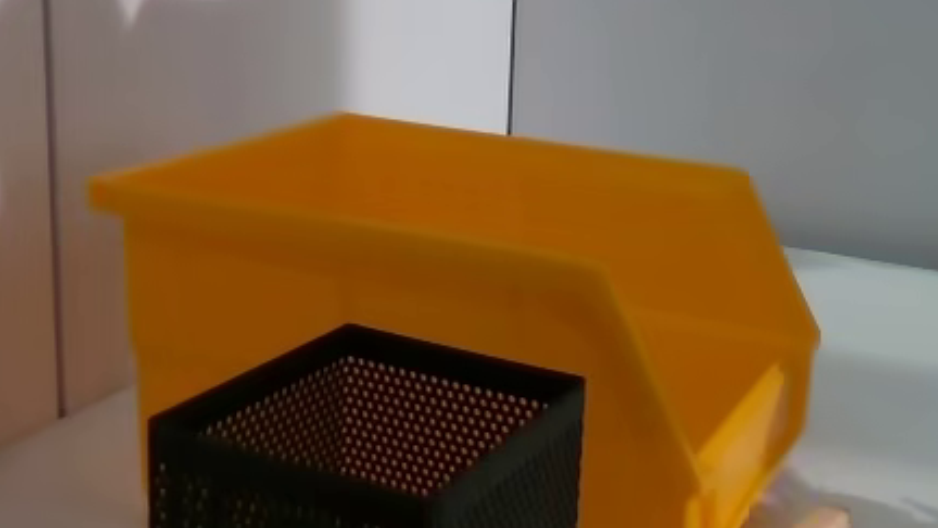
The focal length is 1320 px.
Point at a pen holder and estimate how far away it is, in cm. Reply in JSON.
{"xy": [363, 498], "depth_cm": 26.3}
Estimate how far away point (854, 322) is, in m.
0.692
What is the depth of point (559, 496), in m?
0.314
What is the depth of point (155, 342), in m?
0.444
